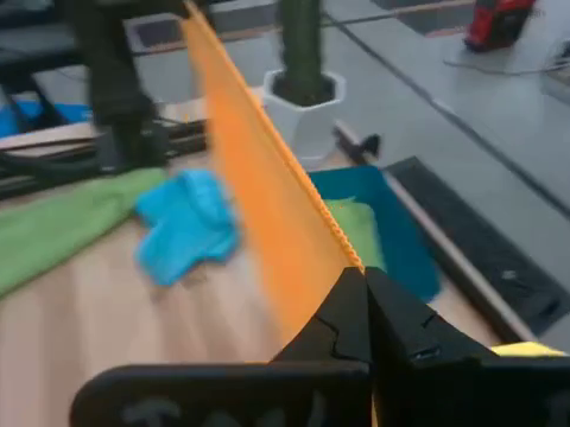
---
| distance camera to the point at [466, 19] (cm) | 341.7 |
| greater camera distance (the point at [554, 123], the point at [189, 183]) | point at [554, 123] |
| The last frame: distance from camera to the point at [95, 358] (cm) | 49.0 |
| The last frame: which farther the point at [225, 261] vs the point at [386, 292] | point at [225, 261] |
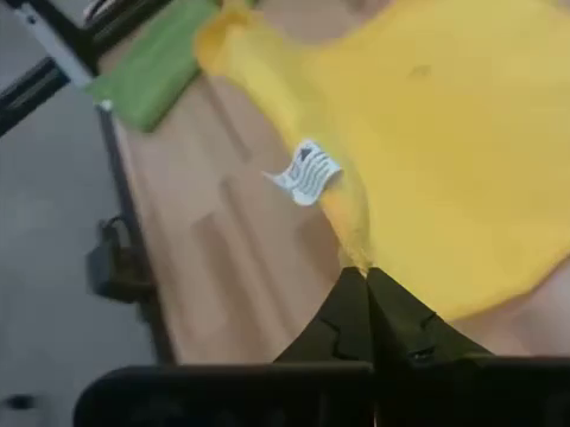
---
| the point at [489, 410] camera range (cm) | 3.8 |
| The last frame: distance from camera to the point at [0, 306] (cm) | 179.5 |
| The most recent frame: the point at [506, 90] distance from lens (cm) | 29.4 |
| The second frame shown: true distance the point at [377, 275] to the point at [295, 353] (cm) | 4.1 |
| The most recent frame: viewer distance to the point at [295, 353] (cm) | 6.0 |
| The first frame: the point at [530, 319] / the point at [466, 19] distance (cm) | 352.3 |
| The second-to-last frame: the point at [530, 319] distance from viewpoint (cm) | 79.0 |
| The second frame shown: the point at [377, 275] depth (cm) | 9.5 |
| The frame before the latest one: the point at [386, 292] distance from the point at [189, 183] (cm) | 58.6 |
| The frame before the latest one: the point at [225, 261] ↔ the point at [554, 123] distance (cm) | 257.3 |
